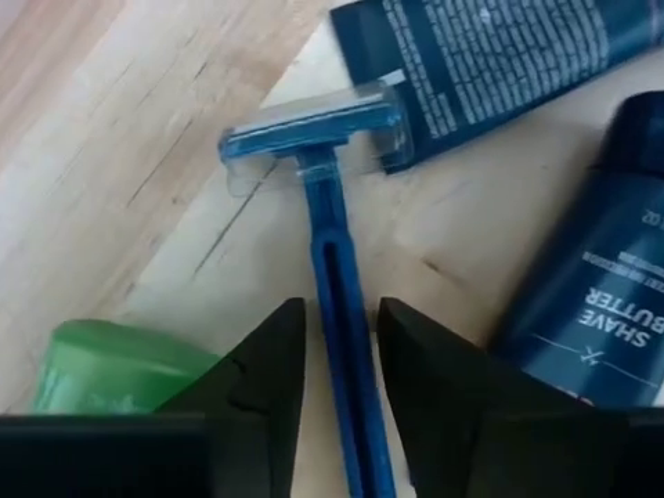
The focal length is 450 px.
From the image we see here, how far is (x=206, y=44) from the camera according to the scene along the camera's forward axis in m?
0.111

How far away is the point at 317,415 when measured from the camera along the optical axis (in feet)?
0.350

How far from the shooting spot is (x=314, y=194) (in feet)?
0.344

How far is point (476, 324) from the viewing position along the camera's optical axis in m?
0.112

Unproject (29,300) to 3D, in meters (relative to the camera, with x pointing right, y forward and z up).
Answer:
(-0.072, 0.103, -0.012)

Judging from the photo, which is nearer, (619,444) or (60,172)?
(619,444)

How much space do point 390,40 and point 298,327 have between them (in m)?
0.072

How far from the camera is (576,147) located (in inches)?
4.61

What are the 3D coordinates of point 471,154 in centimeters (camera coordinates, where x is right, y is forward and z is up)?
(3.5, 11.5, 2.4)

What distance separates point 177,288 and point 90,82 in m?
0.056

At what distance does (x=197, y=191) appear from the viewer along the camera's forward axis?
0.108 meters

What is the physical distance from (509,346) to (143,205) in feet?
0.299

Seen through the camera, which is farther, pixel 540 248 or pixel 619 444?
pixel 540 248

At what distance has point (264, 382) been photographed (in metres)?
0.065

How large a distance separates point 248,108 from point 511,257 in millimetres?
75

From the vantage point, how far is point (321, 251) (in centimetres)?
10.3

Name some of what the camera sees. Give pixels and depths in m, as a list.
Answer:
- blue razor (324, 208): 0.105 m
- dark tube (518, 56): 0.104 m
- green bottle (116, 367): 0.081 m
